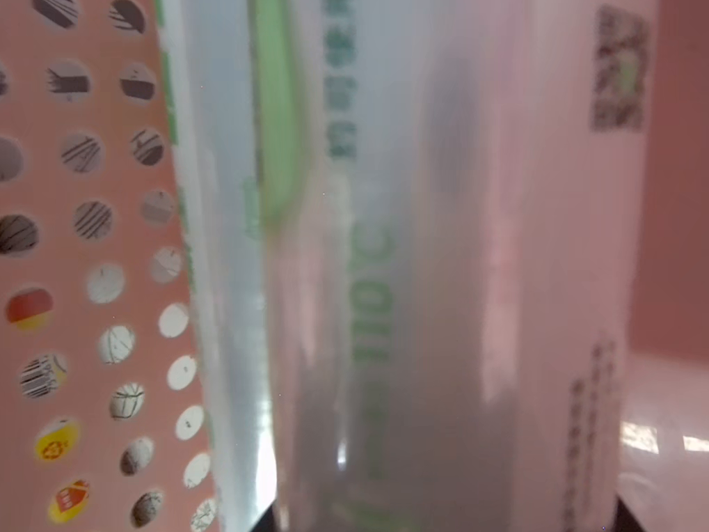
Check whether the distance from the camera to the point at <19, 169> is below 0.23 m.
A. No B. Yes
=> B.
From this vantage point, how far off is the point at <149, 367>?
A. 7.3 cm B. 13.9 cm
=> B.
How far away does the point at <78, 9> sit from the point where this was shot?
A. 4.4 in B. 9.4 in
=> A.
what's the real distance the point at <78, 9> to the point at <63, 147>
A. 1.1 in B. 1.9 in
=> A.
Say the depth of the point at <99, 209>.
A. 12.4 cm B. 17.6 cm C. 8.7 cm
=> A.
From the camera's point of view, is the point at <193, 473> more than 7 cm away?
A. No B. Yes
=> B.
